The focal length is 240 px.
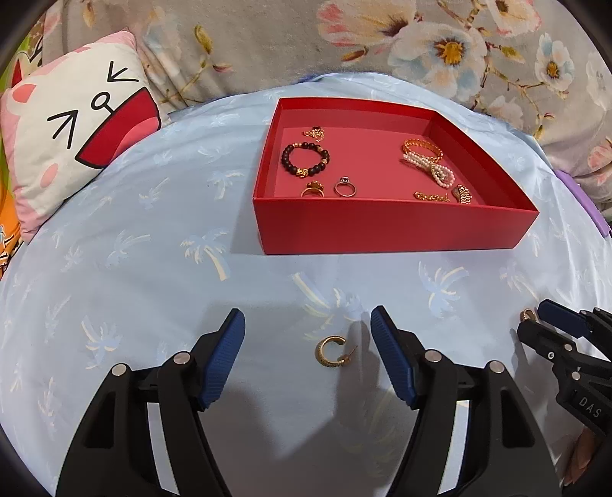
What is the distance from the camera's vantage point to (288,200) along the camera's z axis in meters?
0.126

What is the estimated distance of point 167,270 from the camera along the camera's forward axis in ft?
0.499

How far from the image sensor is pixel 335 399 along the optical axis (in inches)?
3.93

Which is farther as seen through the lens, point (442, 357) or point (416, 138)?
point (416, 138)

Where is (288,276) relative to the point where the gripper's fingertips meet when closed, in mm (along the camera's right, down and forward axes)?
(-11, -17, 20)

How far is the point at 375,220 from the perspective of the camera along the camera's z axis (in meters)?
0.138

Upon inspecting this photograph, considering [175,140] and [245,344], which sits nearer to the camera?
[245,344]

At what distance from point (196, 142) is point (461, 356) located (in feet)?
1.226

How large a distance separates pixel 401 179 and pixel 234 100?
0.345m

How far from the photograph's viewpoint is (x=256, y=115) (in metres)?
0.326

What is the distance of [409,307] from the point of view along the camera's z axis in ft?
0.441

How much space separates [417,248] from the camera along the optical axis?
0.524 ft

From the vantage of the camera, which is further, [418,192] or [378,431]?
[418,192]

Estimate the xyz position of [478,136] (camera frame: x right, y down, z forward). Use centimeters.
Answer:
(30.2, -19.6, 29.6)

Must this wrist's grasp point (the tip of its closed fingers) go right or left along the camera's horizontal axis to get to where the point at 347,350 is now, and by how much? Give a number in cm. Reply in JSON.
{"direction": "right", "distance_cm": 2.3}

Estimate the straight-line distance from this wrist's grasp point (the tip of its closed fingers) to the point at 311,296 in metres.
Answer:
0.012

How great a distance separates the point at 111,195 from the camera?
224mm

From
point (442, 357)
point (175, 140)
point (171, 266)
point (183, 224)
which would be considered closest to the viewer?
point (442, 357)

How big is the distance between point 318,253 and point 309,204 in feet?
0.141

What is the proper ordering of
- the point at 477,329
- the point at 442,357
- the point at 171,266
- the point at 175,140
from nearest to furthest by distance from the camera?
the point at 442,357 → the point at 477,329 → the point at 171,266 → the point at 175,140

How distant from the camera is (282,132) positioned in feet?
0.978

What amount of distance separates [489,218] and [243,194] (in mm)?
212

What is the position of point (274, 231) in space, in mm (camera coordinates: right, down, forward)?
(-19, -10, 145)

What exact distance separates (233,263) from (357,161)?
0.583 ft

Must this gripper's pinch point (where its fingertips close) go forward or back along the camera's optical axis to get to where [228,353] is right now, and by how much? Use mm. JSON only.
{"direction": "back", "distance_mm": 42}

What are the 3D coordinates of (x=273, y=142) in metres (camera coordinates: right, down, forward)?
(-0.032, -0.102, 0.209)

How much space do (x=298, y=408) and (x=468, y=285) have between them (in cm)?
14.2
